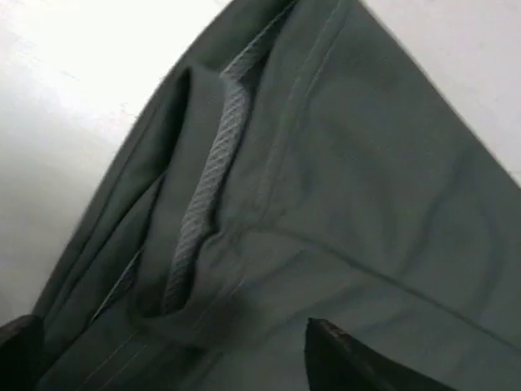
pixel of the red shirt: No red shirt visible
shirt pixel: [335, 220]
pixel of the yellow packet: Not visible
